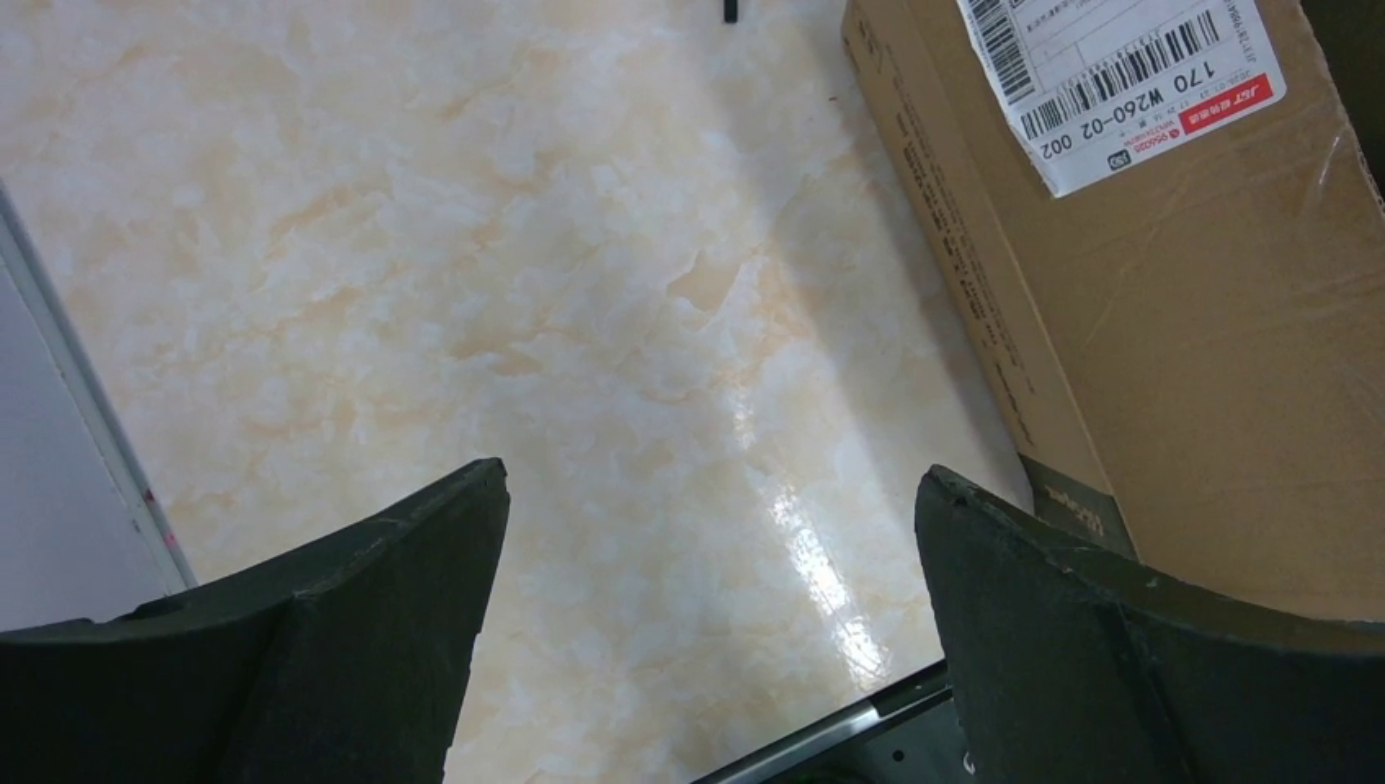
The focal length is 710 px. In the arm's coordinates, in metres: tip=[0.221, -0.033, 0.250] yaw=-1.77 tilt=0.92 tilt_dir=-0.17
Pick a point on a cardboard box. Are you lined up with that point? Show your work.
Cardboard box: pixel (1170, 294)
Where the gripper would land, going straight down: (717, 449)
Error right in the image ≈ 0.147 m
Error up in the image ≈ 0.054 m
Image right, in the arm's axes = (cos(yaw), sin(yaw)) = (cos(-1.77), sin(-1.77)) = (-0.198, -0.980)
Image up, in the arm's axes = (-sin(yaw), cos(yaw)) = (0.980, -0.198)
Move = error right · image right + error up · image up = 0.147 · (-0.198, -0.980) + 0.054 · (0.980, -0.198) = (0.024, -0.155) m
Target = tip + move = (0.221, -0.033) + (0.024, -0.155) = (0.245, -0.188) m
Length of the move = √(0.024² + (-0.155)²) = 0.157 m
Lined up (within 0.02 m)? 0.157 ≥ 0.02, so no
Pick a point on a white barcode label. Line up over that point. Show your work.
White barcode label: pixel (1122, 77)
Where the gripper would land, going straight down: (717, 449)
Error right in the image ≈ 0.127 m
Error up in the image ≈ 0.119 m
Image right, in the arm's axes = (cos(yaw), sin(yaw)) = (cos(-1.77), sin(-1.77)) = (-0.198, -0.980)
Image up, in the arm's axes = (-sin(yaw), cos(yaw)) = (0.980, -0.198)
Move = error right · image right + error up · image up = 0.127 · (-0.198, -0.980) + 0.119 · (0.980, -0.198) = (0.091, -0.148) m
Target = tip + move = (0.221, -0.033) + (0.091, -0.148) = (0.312, -0.181) m
Length of the move = √(0.091² + (-0.148)²) = 0.174 m
Lined up to begin with (within 0.02 m)? 0.174 ≥ 0.02, so no
